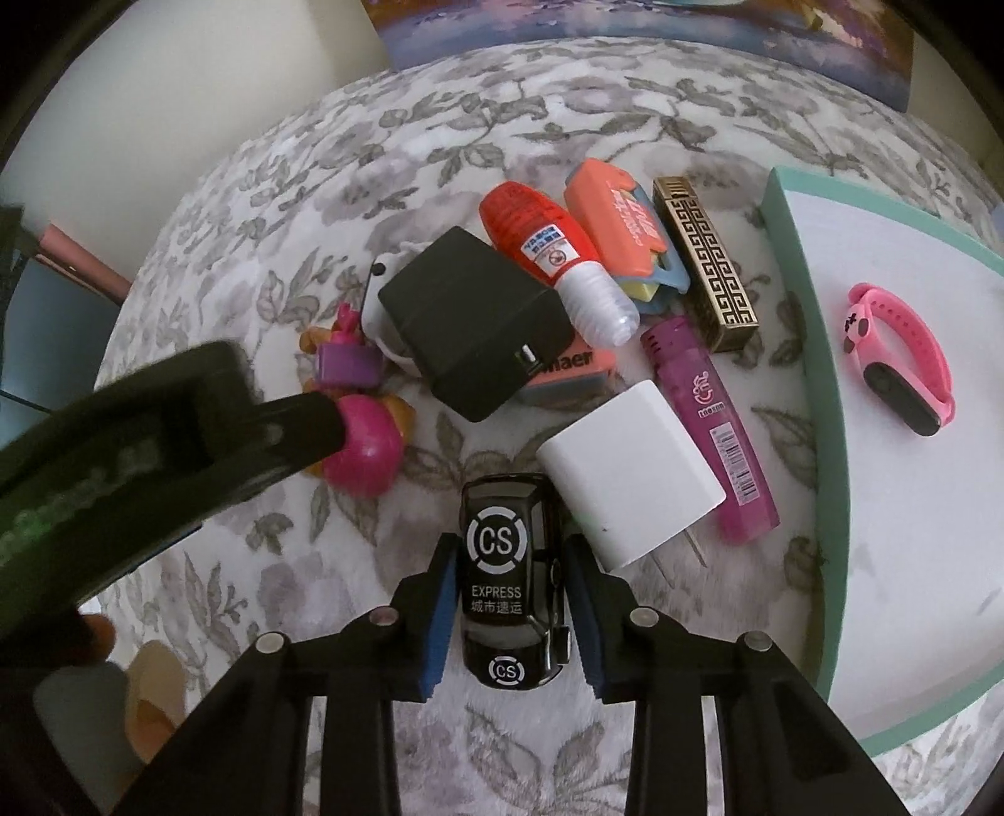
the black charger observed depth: 9.7 centimeters
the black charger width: 3.9 centimeters
